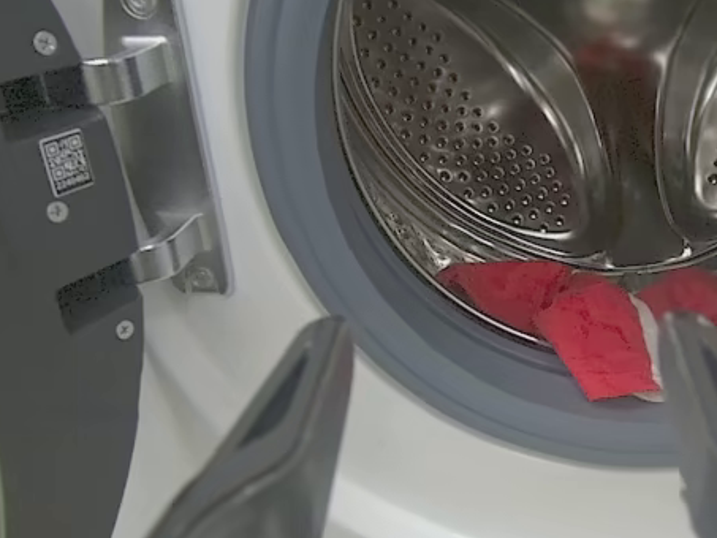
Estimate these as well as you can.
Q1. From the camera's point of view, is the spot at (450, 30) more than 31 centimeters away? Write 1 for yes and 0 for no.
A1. 1

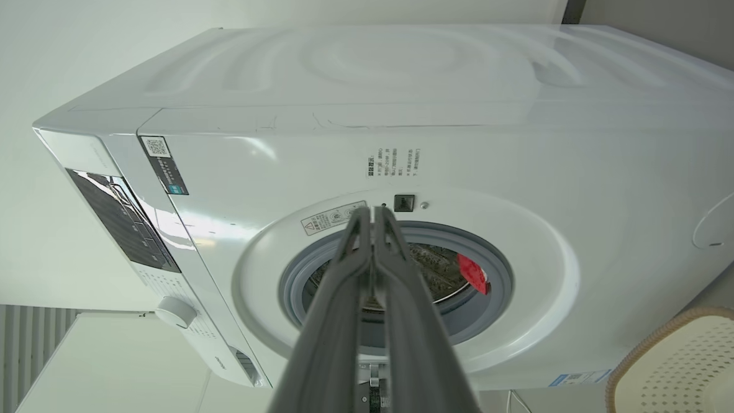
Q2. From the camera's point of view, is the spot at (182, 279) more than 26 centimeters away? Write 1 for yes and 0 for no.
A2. 1

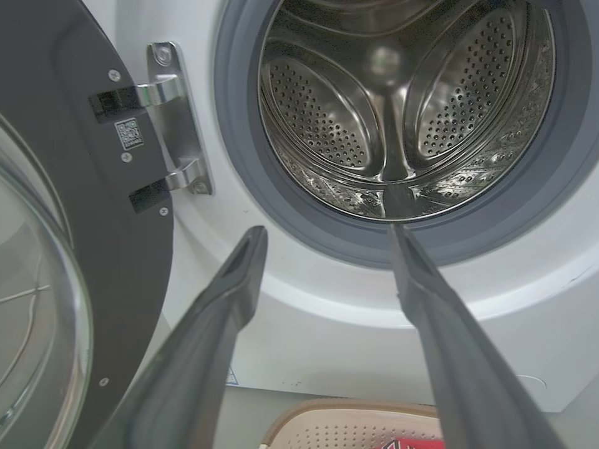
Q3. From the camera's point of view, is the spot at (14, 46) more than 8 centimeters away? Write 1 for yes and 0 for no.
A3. 1

